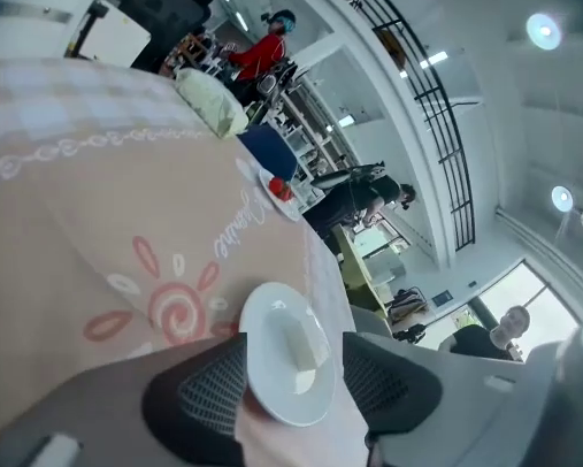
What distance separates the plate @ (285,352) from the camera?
About 15.1 cm.
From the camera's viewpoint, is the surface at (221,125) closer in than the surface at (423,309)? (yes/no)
Yes.
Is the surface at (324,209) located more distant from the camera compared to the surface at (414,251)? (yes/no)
No.
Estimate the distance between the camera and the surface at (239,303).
About 14.6 cm.
